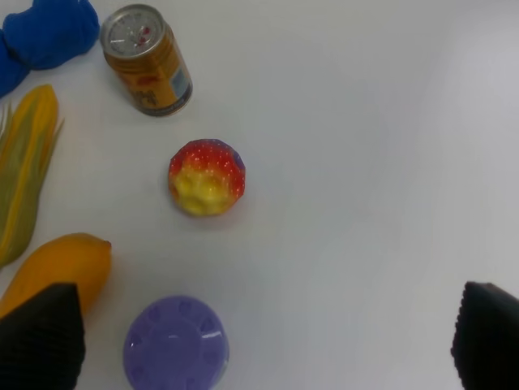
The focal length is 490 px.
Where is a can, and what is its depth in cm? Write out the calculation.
Pixel: (147, 71)
Edge pixels: (120, 78), (175, 42)
Size in the image = sqrt((175 - 120)**2 + (78 - 42)**2) = 66 px
Physical size ~ 5.7 cm
Depth = focal length * physical size / size in the image = 490 * 5.7 / 66 = 42.3 cm
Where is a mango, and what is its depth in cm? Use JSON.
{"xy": [56, 264], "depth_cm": 37.1}
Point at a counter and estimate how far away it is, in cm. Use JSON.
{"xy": [364, 162], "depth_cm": 44.8}
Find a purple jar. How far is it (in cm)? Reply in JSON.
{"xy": [176, 344], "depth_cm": 32.9}
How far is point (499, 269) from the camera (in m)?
0.390
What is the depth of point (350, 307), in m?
0.394
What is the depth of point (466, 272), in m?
0.393
